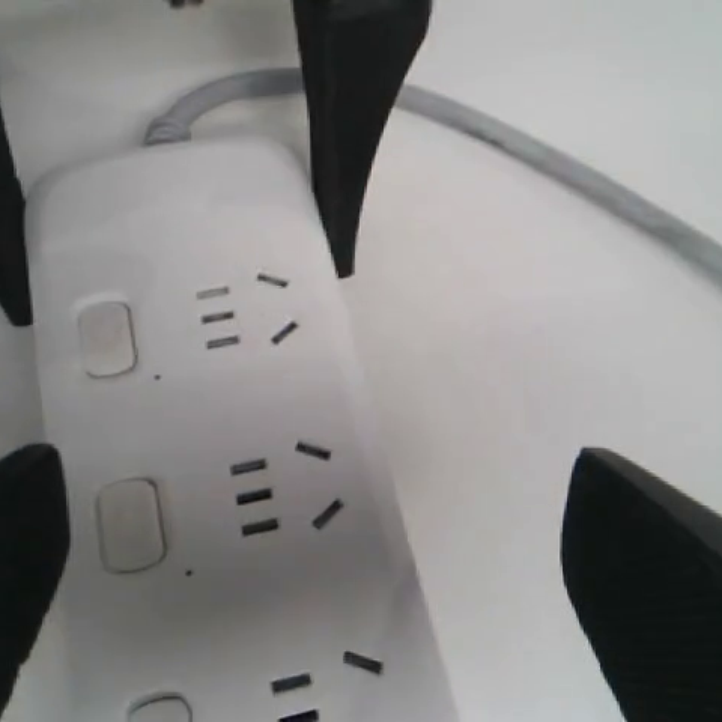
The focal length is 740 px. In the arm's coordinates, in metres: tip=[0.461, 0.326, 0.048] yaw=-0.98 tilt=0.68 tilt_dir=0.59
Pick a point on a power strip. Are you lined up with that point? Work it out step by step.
Power strip: at (241, 585)
Spot straight below the gripper: (308, 547)
Error right in the picture: about -0.014 m
Error up in the picture: about -0.008 m
Picture right, in the arm's axes = (cos(yaw), sin(yaw)) = (cos(-0.98), sin(-0.98)) = (0.557, -0.830)
Picture up, in the arm's axes = (-sin(yaw), cos(yaw)) = (0.830, 0.557)
Move = error right * picture right + error up * picture up = -0.014 * (0.557, -0.830) + (-0.008) * (0.830, 0.557) = (-0.014, 0.007) m
Goal = tip + move = (0.461, 0.326) + (-0.014, 0.007) = (0.447, 0.333) m
Distance to move = sqrt((-0.014)^2 + 0.007^2) = 0.016 m
Lined up (within 0.02 m)? 0.016 < 0.02, so yes
